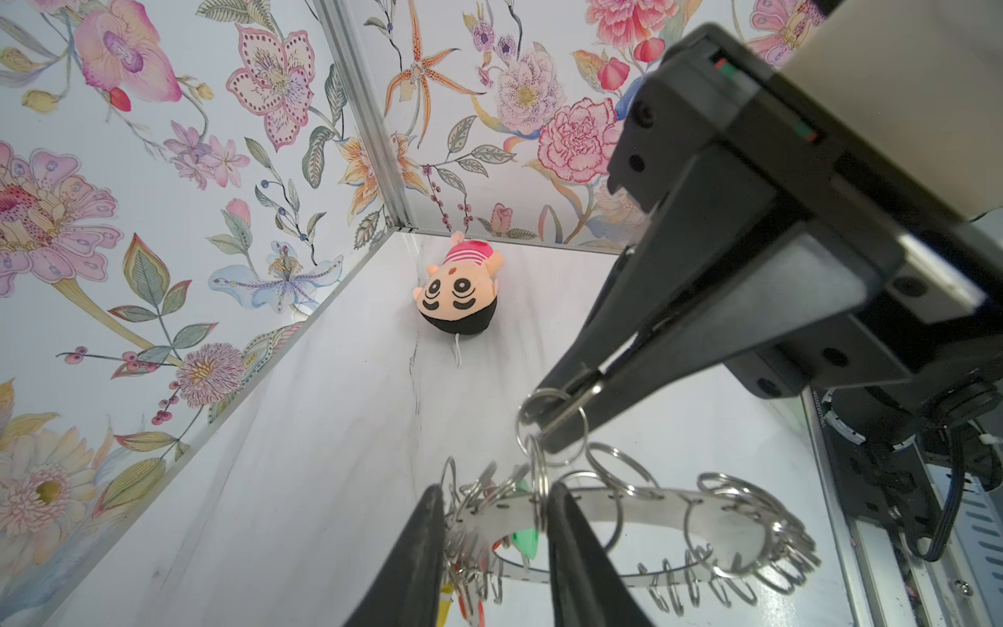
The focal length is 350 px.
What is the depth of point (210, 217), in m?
0.50
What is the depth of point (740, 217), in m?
0.08
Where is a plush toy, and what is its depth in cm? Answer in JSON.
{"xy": [457, 297], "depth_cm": 48.3}
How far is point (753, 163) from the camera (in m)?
0.08
